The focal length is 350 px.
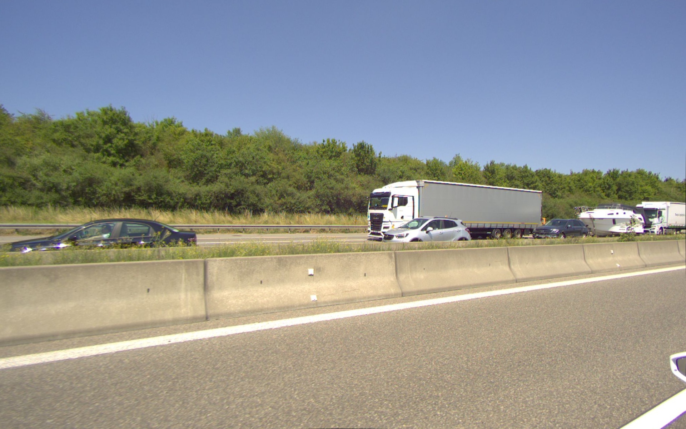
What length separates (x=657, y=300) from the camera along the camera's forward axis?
6.58m

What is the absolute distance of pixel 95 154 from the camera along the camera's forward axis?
33033mm

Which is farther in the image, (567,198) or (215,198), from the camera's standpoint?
(567,198)

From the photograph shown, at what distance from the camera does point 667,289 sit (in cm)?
751

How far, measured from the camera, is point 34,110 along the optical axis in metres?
38.9

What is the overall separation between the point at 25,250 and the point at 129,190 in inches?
1142

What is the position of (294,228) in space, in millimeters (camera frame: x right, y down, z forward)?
(-4510, 1026, 31378)

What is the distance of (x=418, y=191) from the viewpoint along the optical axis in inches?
941

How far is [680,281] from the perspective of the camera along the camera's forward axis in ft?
28.1

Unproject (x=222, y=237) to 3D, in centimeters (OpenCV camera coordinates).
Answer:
(-247, 39, 703)

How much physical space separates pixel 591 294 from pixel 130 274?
26.4 feet

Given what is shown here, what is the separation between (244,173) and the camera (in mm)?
40354

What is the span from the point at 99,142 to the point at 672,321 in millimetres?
41991

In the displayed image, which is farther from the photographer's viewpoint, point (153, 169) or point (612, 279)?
point (153, 169)

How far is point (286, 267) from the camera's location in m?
5.74

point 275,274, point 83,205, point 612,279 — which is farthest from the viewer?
point 83,205

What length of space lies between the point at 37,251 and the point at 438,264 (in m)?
7.34

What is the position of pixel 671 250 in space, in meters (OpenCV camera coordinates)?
(12.80, 1.27, 13.81)

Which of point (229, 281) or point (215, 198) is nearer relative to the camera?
point (229, 281)

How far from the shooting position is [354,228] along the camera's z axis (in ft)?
113

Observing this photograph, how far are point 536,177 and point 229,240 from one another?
72.6 metres

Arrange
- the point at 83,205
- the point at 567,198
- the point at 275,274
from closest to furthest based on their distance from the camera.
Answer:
the point at 275,274 → the point at 83,205 → the point at 567,198

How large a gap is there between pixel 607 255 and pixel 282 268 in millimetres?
10828
